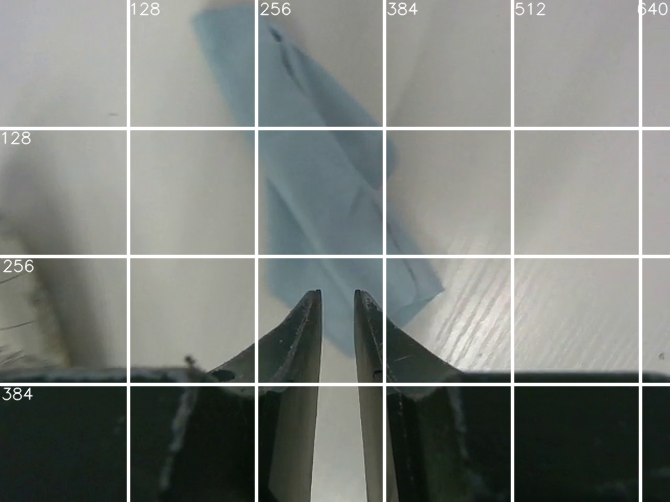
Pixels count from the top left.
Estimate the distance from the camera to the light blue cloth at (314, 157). ~17.5 centimetres
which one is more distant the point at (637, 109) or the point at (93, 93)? The point at (93, 93)
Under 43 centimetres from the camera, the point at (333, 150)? Yes
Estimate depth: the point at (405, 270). ~17.9 centimetres
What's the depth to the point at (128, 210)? ~19.4 centimetres
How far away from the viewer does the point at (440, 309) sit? ~18.2 centimetres
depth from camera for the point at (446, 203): ~17.4 centimetres
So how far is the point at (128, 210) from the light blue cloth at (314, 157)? ~9.4 centimetres
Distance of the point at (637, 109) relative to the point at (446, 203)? ~7.9 centimetres
